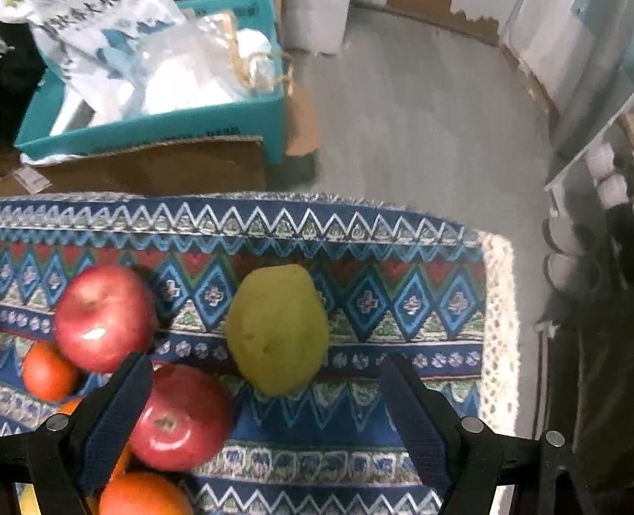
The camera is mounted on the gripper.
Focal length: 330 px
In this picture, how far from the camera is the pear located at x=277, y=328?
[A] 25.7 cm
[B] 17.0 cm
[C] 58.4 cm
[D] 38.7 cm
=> [B]
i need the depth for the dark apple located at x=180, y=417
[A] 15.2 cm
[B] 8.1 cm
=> [A]
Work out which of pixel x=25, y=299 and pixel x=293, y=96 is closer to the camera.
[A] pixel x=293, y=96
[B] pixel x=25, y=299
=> [B]
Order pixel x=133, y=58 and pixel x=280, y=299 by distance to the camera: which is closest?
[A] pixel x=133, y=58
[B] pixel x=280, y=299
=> [B]
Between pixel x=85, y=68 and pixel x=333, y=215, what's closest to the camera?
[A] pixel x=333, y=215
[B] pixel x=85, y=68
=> [A]
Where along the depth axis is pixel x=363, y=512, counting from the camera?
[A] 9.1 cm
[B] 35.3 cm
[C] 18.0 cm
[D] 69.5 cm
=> [C]
